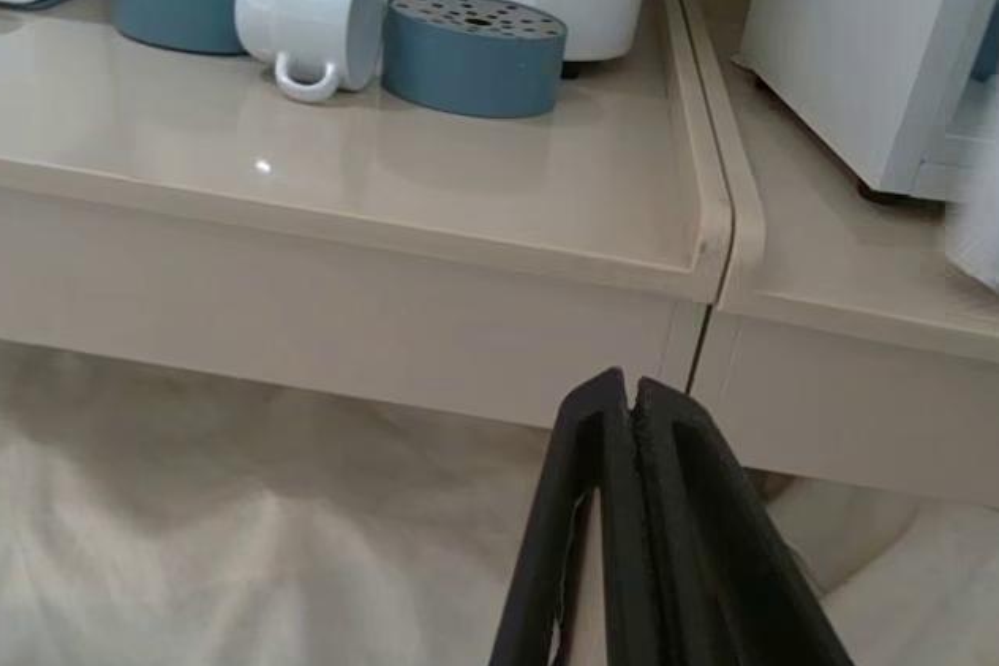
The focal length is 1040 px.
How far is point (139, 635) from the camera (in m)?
0.761
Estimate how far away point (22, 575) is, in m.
0.759
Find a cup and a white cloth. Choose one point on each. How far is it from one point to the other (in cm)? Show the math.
Cup: pixel (312, 0), depth ≈ 60.4 cm
White cloth: pixel (94, 589), depth ≈ 75.6 cm
Difference across the image ≈ 41.3 cm
Depth difference = 75.6 - 60.4 = 15.2 cm
Straight-line distance = √(difference across the image² + depth difference²) = √(41.3² + 15.2²) = 44.0 cm
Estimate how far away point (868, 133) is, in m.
0.611
